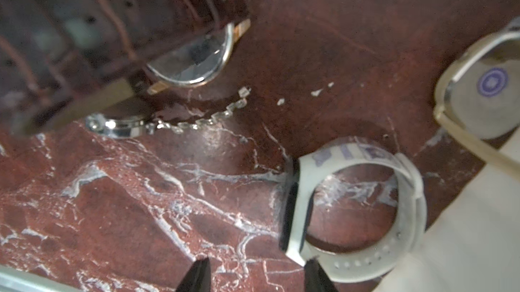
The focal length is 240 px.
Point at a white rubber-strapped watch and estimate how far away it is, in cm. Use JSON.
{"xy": [356, 266], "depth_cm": 12.6}
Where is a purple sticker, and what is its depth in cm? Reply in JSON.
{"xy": [492, 83], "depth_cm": 8.8}
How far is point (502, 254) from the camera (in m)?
0.079
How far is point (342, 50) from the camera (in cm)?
9.5
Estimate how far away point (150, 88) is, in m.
0.106
